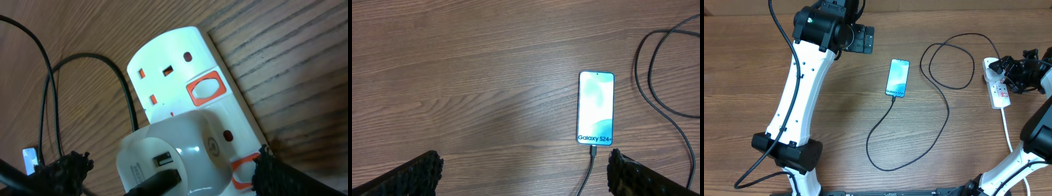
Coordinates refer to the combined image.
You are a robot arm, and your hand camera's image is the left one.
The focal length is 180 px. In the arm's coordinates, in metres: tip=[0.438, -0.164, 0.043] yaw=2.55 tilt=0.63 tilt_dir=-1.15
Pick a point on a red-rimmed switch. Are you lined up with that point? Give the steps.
Red-rimmed switch: pixel (205, 90)
Where the gripper would land if lowered straight down: (172, 162)
Error right in the image: about 0.006 m
Error up in the image: about 0.036 m
Image right, in the arm's axes = (cos(yaw), sin(yaw)) = (cos(2.55), sin(2.55)) = (-0.830, 0.558)
Image up, in the arm's axes = (-sin(yaw), cos(yaw)) = (-0.558, -0.830)
Move = error right * image right + error up * image up = 0.006 * (-0.830, 0.558) + 0.036 * (-0.558, -0.830) = (-0.025, -0.027) m
Goal = tip + move = (0.438, -0.164) + (-0.025, -0.027) = (0.413, -0.191) m
Length of the move = sqrt((-0.025)^2 + (-0.027)^2) = 0.037 m
Lined up (within 0.02 m)? 0.037 >= 0.02, so no
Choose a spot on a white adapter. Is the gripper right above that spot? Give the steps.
White adapter: pixel (179, 155)
Where the gripper would land if lowered straight down: (172, 162)
Error right in the image: about 0.009 m
Error up in the image: about 0.008 m
Image right, in the arm's axes = (cos(yaw), sin(yaw)) = (cos(2.55), sin(2.55)) = (-0.830, 0.558)
Image up, in the arm's axes = (-sin(yaw), cos(yaw)) = (-0.558, -0.830)
Move = error right * image right + error up * image up = 0.009 * (-0.830, 0.558) + 0.008 * (-0.558, -0.830) = (-0.012, -0.002) m
Goal = tip + move = (0.438, -0.164) + (-0.012, -0.002) = (0.426, -0.166) m
Length of the move = sqrt((-0.012)^2 + (-0.002)^2) = 0.012 m
Lined up (within 0.02 m)? 0.012 < 0.02, so yes
